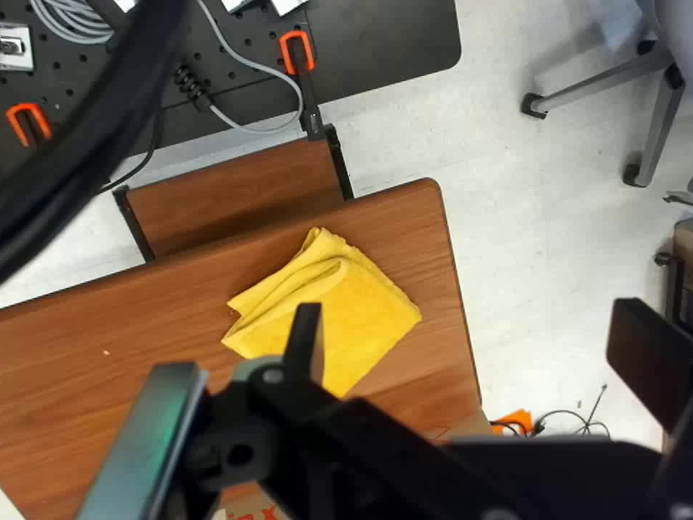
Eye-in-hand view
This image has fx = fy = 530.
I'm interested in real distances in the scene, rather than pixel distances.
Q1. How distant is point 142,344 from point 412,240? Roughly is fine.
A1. Approximately 330 millimetres.

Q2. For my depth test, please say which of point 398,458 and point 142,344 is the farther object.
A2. Point 142,344.

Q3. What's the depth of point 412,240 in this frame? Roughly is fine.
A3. Approximately 615 millimetres.

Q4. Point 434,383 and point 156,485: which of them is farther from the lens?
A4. Point 434,383.

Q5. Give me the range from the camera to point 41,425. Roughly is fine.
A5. Approximately 647 millimetres.

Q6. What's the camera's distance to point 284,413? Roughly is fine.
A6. Approximately 102 millimetres.

